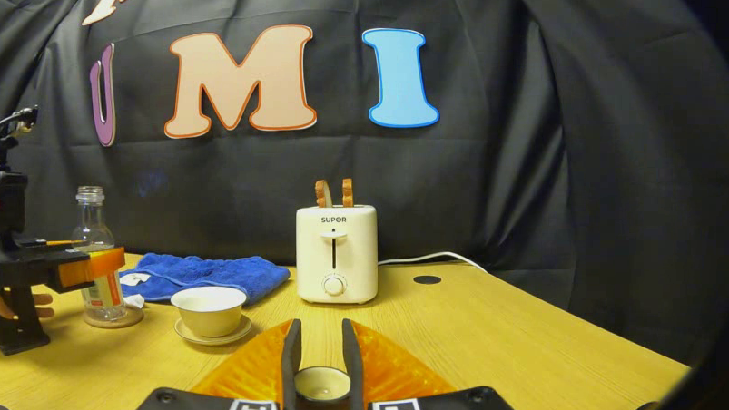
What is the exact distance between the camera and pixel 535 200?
647 millimetres

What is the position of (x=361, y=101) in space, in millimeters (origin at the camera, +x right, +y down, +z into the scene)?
(-1, -281, 648)

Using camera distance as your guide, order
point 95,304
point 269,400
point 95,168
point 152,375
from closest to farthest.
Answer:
point 269,400 → point 152,375 → point 95,304 → point 95,168

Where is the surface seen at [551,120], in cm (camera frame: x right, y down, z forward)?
(50.0, -24.2, 61.3)

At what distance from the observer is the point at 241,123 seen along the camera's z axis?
0.619 metres

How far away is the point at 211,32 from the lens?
0.571 meters

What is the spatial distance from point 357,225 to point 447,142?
369 mm

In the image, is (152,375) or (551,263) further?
(551,263)

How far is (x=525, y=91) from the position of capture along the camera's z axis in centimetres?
63.1

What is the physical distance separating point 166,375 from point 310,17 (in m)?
0.878

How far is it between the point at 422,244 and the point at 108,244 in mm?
641

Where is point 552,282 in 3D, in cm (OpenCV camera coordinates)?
(50.6, 23.2, 62.5)

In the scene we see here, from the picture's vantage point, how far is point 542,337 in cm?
26.2

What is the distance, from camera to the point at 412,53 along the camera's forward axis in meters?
0.644

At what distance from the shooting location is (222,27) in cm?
57.6

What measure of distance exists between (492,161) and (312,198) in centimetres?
45.3

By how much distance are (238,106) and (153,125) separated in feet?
0.824

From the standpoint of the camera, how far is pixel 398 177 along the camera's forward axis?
0.667 metres

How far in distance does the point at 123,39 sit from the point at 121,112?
1.080ft

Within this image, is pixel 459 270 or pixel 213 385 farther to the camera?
pixel 459 270

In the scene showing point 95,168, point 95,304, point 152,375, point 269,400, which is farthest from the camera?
point 95,168

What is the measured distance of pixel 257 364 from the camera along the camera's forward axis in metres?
0.088

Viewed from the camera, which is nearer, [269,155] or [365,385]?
[365,385]
